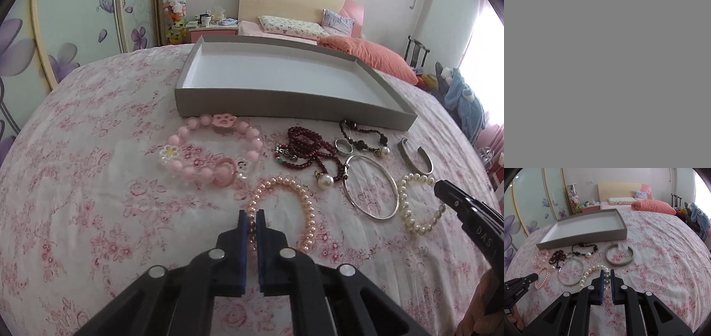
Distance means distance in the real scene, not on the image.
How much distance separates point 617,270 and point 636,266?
42mm

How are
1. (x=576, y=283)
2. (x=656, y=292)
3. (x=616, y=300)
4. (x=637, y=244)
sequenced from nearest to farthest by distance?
1. (x=616, y=300)
2. (x=656, y=292)
3. (x=576, y=283)
4. (x=637, y=244)

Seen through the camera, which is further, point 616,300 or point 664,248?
point 664,248

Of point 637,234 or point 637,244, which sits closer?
point 637,244

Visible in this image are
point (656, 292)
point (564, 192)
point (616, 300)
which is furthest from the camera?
point (564, 192)

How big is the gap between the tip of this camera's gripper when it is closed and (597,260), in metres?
0.056

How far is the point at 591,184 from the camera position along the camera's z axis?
149.1 centimetres

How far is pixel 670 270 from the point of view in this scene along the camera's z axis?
13.3 centimetres

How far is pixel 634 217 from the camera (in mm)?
334

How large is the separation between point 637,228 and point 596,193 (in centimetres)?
209.3

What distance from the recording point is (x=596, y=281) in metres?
0.085

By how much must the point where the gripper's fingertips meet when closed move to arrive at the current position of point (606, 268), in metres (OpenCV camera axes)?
(-0.002, -0.003, 0.029)

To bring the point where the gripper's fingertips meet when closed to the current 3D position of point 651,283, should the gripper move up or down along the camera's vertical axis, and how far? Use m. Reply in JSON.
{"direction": "down", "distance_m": 0.023}

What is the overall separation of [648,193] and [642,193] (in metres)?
0.279

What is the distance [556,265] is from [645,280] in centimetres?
21.2

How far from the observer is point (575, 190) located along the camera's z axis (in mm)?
1453

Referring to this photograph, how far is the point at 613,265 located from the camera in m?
0.165

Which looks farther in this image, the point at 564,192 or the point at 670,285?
the point at 564,192

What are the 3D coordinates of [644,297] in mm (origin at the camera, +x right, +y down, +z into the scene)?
(33, 40, 56)

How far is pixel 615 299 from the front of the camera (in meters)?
0.061

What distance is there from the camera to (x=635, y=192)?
5.061 ft

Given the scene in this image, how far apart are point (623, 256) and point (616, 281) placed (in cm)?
10.3

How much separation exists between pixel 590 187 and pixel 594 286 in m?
2.319

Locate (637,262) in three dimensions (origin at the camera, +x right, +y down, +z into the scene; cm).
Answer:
(6.5, 2.3, 16.4)

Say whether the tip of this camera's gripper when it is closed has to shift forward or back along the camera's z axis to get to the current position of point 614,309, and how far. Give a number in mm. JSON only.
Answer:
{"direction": "back", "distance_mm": 25}

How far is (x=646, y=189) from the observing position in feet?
4.915

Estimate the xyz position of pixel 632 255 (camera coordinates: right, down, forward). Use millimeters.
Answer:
(56, 9, 167)
